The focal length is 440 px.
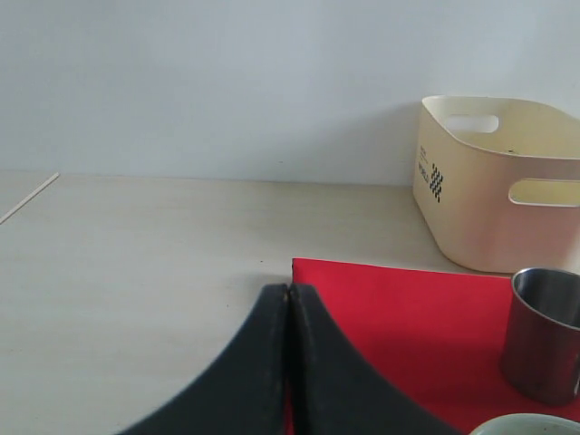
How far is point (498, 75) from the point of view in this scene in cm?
62.7

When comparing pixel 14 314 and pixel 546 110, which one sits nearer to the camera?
pixel 14 314

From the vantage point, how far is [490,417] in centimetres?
31.9

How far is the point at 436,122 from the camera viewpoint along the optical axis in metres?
0.535

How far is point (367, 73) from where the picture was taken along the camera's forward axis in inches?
24.77

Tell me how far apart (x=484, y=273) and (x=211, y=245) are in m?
0.309

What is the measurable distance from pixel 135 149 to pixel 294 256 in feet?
1.094

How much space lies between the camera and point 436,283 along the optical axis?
0.459 meters

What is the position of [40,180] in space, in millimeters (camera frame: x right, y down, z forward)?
(-376, -25, 683)

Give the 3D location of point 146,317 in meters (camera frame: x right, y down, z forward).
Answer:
(-0.131, 0.111, 0.415)

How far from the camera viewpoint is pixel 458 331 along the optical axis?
399mm

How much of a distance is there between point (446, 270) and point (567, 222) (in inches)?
5.03

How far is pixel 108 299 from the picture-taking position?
1.436 feet

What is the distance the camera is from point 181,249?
51.9cm

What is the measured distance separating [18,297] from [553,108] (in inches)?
26.81

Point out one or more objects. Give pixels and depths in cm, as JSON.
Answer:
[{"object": "cup", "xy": [543, 331], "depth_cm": 31.5}]

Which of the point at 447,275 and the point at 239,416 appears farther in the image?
the point at 447,275

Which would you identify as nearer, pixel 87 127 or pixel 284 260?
pixel 284 260
